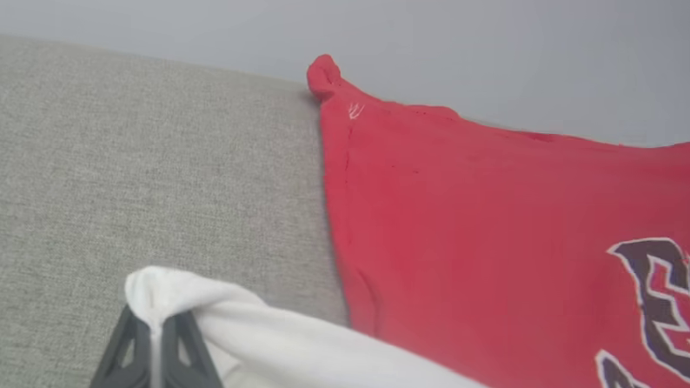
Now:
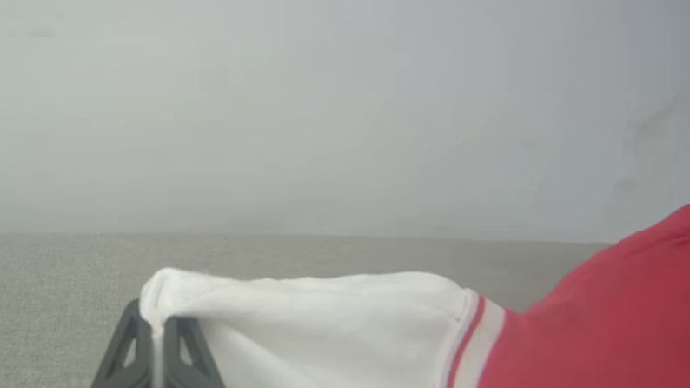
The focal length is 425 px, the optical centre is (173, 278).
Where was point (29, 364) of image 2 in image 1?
[84, 164]
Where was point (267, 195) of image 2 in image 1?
[376, 64]
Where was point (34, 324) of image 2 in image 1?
[93, 125]
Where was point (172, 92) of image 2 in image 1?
out of view
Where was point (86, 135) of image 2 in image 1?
out of view
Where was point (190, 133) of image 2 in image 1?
out of view
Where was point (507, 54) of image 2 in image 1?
out of view
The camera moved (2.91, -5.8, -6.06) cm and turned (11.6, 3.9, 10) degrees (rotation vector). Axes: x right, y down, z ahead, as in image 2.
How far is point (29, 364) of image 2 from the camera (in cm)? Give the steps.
In image 1: (84, 164)
Lens distortion: small
With the camera's turn undone = (84, 164) rotated by (-11.6, -3.9, -10) degrees = (46, 270)
Disparity in y = 270 - 364 = -94 px
Pixels from centre = 270 - 278 = -8 px
Depth = (focal length * move down - pixels from centre * move ahead) / disparity = (425 * (-5.8) - (-8) * (-6.06)) / (-94) = (-2465 - 48.48) / (-94) = -2513.48 / (-94) = 26.7 cm
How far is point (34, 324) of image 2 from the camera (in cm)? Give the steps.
In image 1: (93, 125)
Lens distortion: small
With the camera's turn undone = (93, 125) rotated by (-11.6, -3.9, -10) degrees = (50, 233)
Disparity in y = 233 - 324 = -91 px
Pixels from centre = 233 - 278 = -45 px
Depth = (focal length * move down - pixels from centre * move ahead) / disparity = (425 * (-5.8) - (-45) * (-6.06)) / (-91) = (-2465 - 272.7) / (-91) = -2737.7 / (-91) = 30.1 cm
